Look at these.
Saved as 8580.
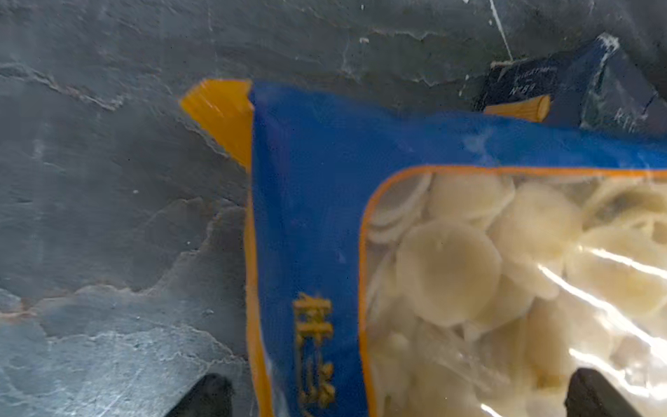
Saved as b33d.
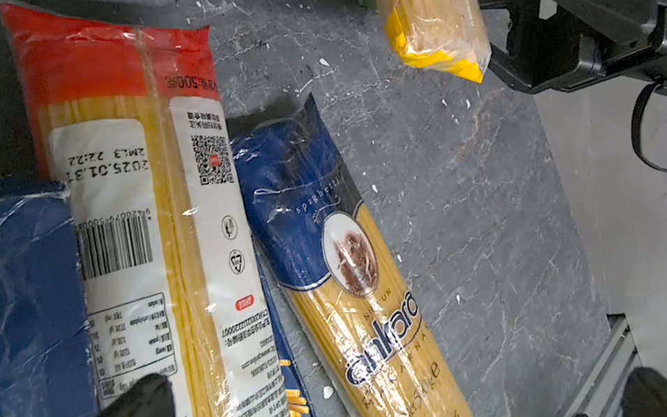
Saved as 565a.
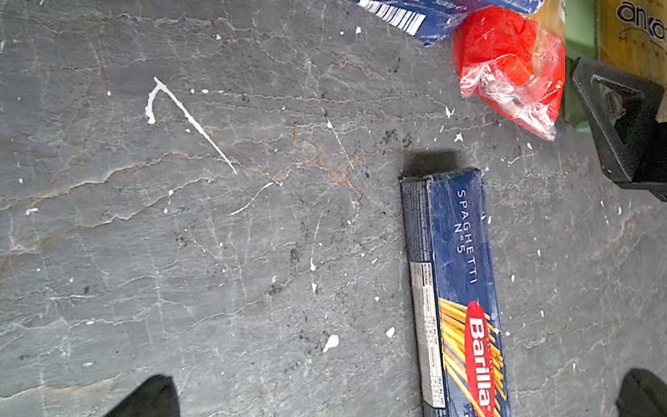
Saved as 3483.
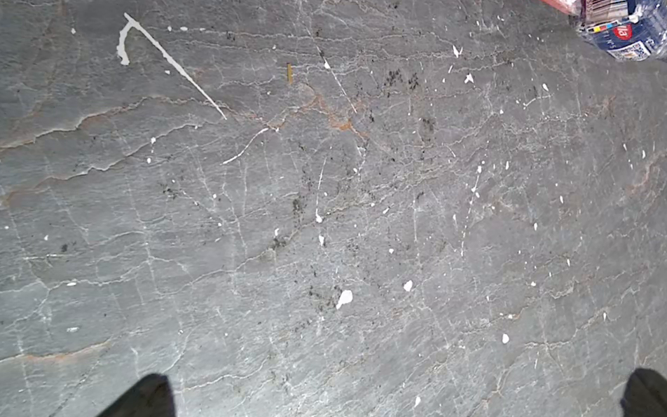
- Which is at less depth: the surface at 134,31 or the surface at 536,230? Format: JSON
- {"estimate": "surface at 134,31"}
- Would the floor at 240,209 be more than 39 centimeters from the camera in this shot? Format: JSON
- {"estimate": false}
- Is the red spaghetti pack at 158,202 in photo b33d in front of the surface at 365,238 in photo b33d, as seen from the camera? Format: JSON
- {"estimate": true}
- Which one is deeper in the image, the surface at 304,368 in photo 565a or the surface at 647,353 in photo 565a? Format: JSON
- {"estimate": "surface at 647,353 in photo 565a"}
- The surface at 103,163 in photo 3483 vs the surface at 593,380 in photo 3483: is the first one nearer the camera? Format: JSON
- {"estimate": true}
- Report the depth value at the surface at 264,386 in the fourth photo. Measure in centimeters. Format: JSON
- {"estimate_cm": 28.5}
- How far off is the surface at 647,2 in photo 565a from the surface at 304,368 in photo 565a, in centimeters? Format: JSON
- {"estimate_cm": 35.6}
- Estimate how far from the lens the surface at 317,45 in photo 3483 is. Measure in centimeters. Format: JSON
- {"estimate_cm": 30.5}
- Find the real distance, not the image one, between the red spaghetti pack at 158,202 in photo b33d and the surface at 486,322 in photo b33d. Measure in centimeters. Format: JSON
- {"estimate_cm": 33.8}
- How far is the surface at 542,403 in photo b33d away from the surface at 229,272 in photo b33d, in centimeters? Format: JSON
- {"estimate_cm": 39.2}
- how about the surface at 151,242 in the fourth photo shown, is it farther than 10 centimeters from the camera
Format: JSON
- {"estimate": true}
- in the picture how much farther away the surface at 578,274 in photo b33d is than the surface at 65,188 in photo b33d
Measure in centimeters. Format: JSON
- {"estimate_cm": 40.9}
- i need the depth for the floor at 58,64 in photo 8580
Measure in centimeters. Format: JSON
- {"estimate_cm": 16.4}
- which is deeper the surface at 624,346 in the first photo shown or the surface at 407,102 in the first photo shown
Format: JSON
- {"estimate": "surface at 407,102 in the first photo shown"}
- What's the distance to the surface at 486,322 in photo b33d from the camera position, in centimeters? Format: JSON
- {"estimate_cm": 44.8}
